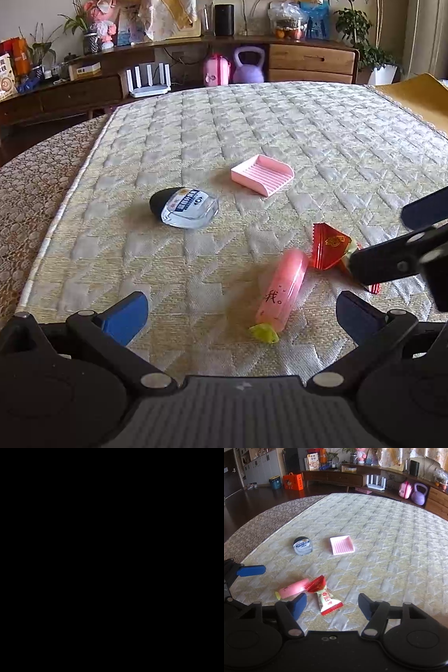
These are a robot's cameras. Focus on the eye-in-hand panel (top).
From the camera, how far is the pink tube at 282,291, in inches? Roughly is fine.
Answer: 6 inches
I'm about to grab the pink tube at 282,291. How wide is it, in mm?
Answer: 17 millimeters
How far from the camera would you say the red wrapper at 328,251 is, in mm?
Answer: 169 millimeters
